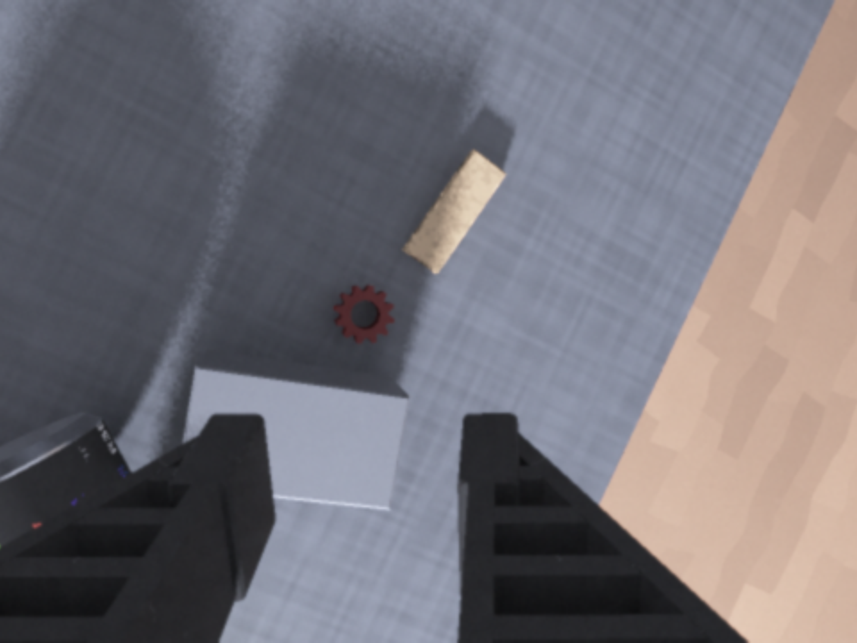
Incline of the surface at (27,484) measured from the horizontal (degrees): 35
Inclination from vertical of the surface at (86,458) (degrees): 26
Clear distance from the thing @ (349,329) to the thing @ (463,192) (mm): 19
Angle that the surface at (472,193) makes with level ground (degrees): 0
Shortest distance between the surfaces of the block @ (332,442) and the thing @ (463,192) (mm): 48
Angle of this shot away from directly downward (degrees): 11
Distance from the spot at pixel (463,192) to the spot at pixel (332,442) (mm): 121
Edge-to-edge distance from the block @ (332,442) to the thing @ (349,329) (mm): 13
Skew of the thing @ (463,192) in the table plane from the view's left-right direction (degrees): 55
